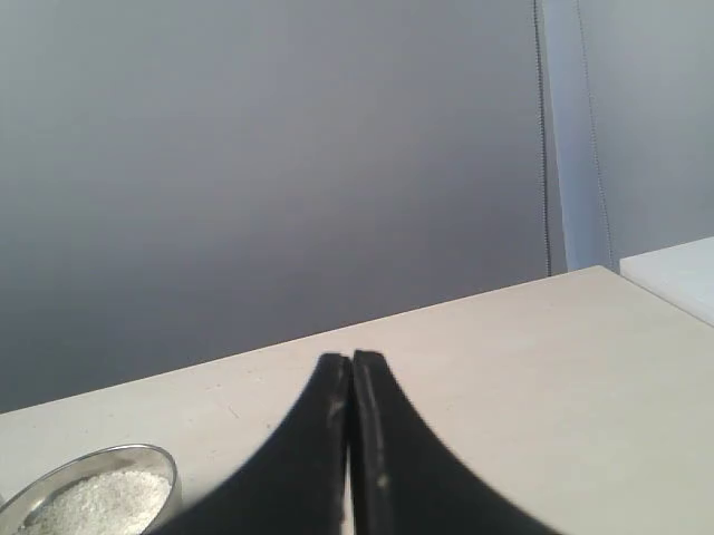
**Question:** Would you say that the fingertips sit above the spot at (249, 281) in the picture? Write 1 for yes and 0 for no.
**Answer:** 0.

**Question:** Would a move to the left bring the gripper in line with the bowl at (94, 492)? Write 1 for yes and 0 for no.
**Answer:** 1

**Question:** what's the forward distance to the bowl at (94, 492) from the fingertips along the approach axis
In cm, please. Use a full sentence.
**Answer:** In the pointing direction, the distance still to close between the jaws and the bowl at (94, 492) is 24.3 centimeters.

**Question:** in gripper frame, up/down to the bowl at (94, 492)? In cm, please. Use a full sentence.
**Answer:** To line the gripper up with the bowl at (94, 492) in its own frame, it must move 26.4 centimeters down.

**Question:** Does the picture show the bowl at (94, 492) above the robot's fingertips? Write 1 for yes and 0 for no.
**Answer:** 0.

